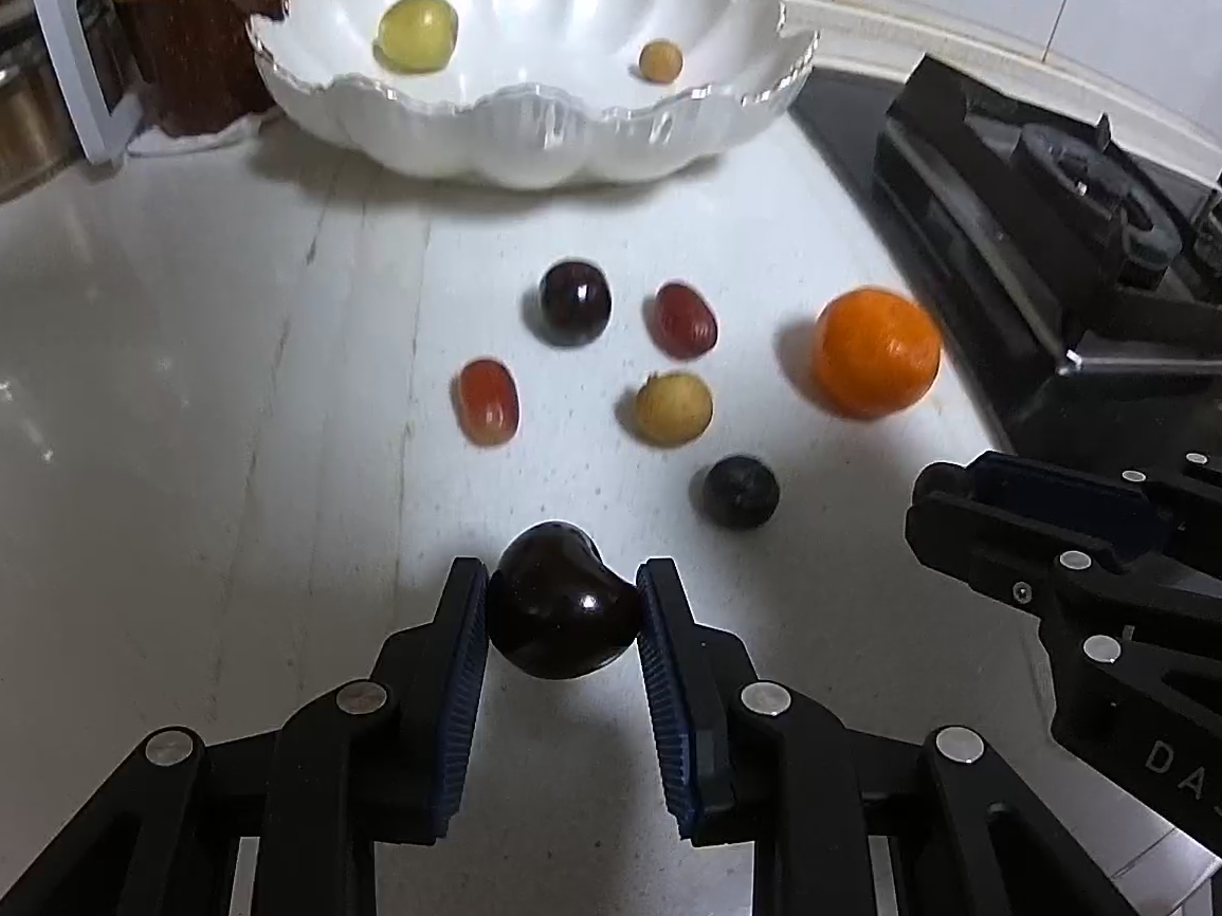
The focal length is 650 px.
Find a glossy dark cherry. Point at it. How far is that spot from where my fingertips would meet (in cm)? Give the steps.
Where the fingertips would meet: pixel (560, 580), depth ~ 13.1 cm
Glossy dark cherry: pixel (562, 611), depth ~ 10.7 cm
Ahead = object depth - fingertip depth = 10.7 - 13.1 = -2.4 cm
Right of the fingertips ~ 0.0 cm
Down from the fingertips ~ 0.0 cm
Straight-line distance = sqrt(ahead**2 + right**2 + down**2) = sqrt((-2.4)**2 + 0.0**2 + 0.0**2) = 2.4 cm
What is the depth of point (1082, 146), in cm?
28.7
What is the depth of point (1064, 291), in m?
0.212
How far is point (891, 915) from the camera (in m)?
0.107
